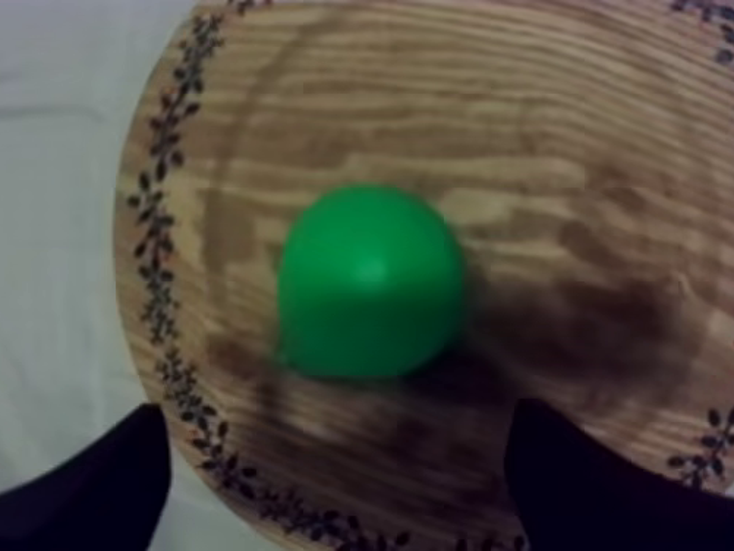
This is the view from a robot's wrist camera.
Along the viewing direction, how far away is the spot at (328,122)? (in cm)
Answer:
approximately 25.5 cm
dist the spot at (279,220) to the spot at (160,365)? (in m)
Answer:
approximately 0.104 m
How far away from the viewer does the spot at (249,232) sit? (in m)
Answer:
approximately 0.269 m
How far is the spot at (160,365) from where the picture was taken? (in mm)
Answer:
approximately 287 mm
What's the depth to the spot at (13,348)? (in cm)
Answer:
approximately 32.9 cm
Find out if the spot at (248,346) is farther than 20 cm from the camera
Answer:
yes
